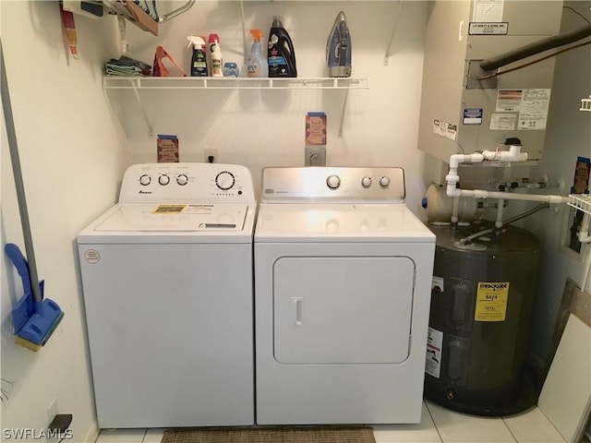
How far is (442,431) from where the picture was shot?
207 cm

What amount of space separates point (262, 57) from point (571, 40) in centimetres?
125

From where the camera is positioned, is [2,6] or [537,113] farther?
[537,113]

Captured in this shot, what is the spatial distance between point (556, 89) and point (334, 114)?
3.33 feet

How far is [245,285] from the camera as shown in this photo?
1864 millimetres

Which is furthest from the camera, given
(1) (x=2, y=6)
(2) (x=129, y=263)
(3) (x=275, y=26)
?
(3) (x=275, y=26)

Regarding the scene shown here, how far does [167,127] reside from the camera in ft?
8.10

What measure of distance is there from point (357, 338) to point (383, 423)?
425mm

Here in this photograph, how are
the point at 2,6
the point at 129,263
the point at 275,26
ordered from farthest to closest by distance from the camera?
the point at 275,26 → the point at 129,263 → the point at 2,6

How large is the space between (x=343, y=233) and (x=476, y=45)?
869mm

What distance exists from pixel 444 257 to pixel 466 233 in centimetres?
22

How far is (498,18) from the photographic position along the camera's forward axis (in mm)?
1840

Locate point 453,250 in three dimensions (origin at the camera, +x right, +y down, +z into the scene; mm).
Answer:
(650, 119, 2023)

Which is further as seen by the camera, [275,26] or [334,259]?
[275,26]

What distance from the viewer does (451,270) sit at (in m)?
2.05

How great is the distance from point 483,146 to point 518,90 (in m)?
0.24

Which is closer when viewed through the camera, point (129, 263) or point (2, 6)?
point (2, 6)

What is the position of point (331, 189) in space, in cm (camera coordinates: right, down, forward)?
(17, -15, 227)

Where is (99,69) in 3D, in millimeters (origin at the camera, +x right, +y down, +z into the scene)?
(-833, -645, 2092)

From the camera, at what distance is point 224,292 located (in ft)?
6.14

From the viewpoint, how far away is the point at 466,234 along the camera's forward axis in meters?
2.18

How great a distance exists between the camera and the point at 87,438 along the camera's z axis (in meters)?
1.93

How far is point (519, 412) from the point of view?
2164 mm
